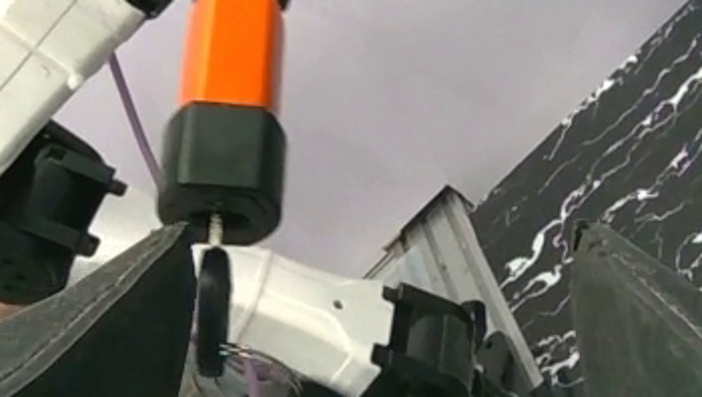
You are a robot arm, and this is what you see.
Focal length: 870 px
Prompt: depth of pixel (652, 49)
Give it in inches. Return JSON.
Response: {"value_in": 30.6}

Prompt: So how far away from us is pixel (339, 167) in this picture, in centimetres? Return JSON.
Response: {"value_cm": 87.2}

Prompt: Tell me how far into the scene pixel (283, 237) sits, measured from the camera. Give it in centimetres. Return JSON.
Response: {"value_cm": 90.6}

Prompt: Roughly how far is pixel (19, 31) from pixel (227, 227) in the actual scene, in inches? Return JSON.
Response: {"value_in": 10.6}

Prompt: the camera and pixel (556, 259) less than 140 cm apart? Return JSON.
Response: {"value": true}

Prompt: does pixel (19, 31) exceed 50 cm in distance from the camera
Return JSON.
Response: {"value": false}

